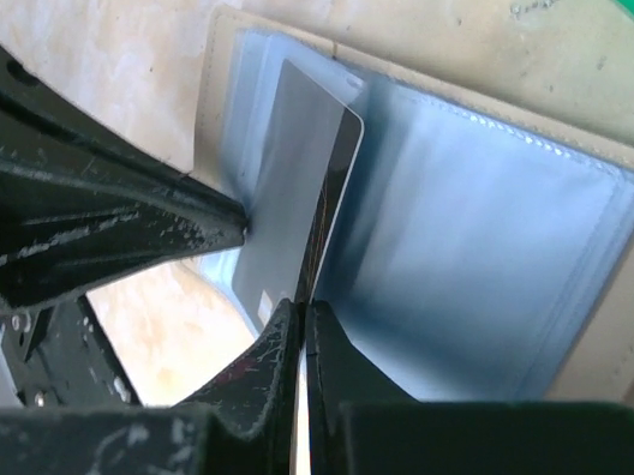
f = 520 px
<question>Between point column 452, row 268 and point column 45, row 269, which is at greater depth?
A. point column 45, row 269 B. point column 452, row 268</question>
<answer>A</answer>
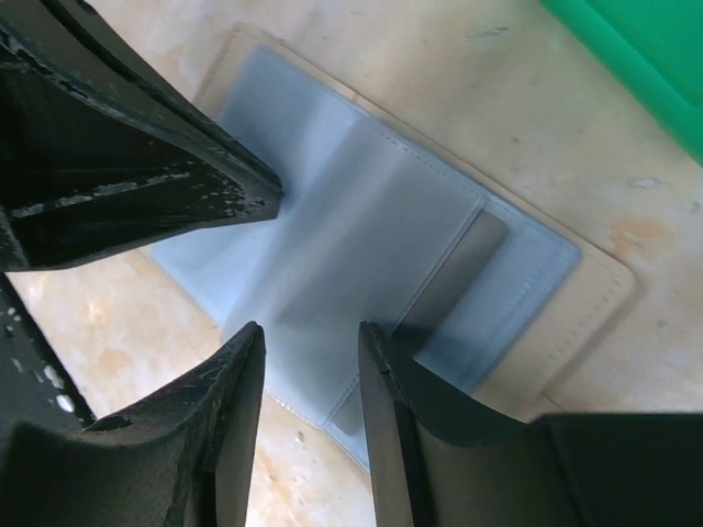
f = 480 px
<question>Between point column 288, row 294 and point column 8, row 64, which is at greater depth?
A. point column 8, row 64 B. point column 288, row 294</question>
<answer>B</answer>
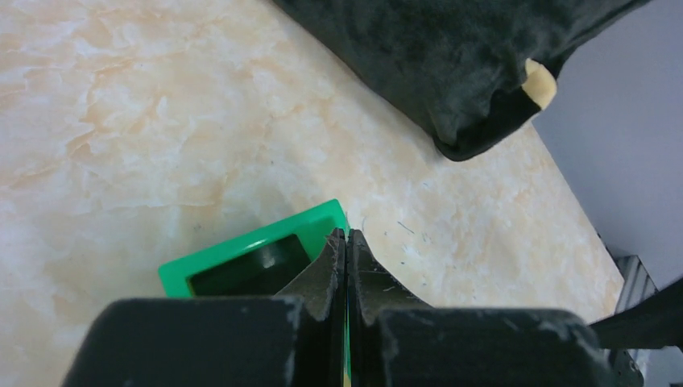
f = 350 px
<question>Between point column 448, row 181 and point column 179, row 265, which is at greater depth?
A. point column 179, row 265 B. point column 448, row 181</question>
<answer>B</answer>
